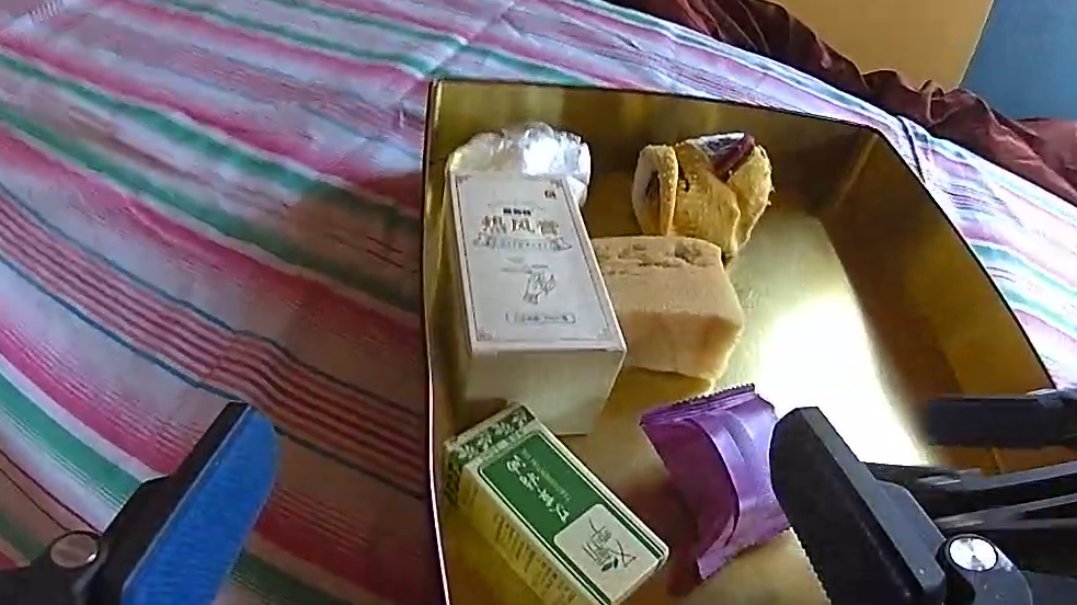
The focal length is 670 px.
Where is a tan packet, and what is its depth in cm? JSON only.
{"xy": [674, 303], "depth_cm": 26.1}
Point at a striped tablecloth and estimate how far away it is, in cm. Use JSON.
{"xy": [110, 155], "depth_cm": 32.1}
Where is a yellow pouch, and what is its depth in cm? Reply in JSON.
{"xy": [707, 177], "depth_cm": 32.5}
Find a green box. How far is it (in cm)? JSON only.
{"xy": [559, 522], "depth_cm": 18.6}
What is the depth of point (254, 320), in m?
0.264
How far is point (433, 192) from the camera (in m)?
0.272
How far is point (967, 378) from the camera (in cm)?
29.2
